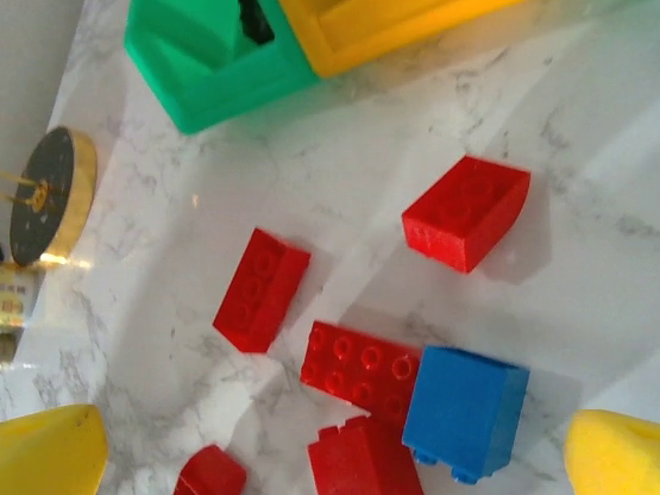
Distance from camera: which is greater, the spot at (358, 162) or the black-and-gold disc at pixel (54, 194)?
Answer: The black-and-gold disc at pixel (54, 194) is the more distant one.
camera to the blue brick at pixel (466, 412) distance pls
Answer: 6.4 inches, roughly.
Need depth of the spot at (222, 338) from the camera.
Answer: It's 11.8 inches away.
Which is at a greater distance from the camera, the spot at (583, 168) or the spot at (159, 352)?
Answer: Probably the spot at (159, 352).
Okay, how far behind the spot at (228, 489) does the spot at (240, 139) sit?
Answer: 3.1 inches.
